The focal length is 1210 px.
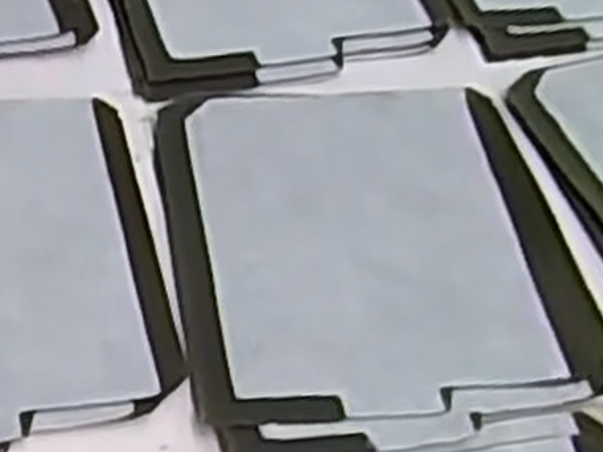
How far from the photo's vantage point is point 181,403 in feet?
1.189

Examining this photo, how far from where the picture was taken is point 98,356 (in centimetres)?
37.0

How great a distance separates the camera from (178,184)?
0.420 m

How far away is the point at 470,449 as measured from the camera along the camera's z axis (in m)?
0.370

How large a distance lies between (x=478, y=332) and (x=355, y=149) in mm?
83

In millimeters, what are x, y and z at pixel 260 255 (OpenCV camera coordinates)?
(-14, 10, 402)

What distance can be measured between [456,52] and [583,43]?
5.4 cm

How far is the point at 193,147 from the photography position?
0.428 meters

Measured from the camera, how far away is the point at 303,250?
408 millimetres

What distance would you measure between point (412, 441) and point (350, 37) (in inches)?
6.77

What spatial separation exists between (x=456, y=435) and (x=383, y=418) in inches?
0.87

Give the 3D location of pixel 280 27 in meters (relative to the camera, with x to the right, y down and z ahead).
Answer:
(-0.008, -0.075, 0.465)

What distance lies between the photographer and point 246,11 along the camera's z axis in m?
0.466

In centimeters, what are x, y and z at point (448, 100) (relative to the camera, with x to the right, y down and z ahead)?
(5.3, -4.6, 46.4)

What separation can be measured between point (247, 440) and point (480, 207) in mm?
124

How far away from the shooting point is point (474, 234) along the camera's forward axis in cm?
42.1

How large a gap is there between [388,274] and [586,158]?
10.0cm

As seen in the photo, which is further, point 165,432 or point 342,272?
point 342,272

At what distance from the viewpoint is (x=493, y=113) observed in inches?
18.51
